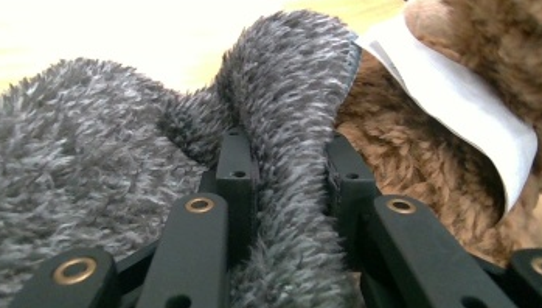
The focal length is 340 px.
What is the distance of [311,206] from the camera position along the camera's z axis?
3.48 inches

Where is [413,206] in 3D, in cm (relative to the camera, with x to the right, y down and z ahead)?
(3.3, 1.2, 7.8)

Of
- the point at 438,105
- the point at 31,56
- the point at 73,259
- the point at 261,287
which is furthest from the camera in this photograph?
the point at 31,56

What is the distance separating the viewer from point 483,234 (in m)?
0.136

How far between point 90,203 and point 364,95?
124mm

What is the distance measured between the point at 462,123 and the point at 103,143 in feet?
0.461

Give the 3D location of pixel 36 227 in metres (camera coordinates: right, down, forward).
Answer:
(-0.071, 0.022, 0.099)

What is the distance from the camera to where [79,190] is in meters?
0.113

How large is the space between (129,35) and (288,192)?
254mm

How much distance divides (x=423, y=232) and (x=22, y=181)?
11.6 centimetres

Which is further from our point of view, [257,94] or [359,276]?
[257,94]

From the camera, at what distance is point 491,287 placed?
0.177ft

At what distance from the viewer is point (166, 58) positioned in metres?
0.278

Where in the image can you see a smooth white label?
(462, 100)

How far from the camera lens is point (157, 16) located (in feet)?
1.025

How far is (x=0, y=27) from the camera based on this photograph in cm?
24.5

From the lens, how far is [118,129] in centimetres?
14.0

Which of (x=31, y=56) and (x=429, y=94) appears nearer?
(x=429, y=94)
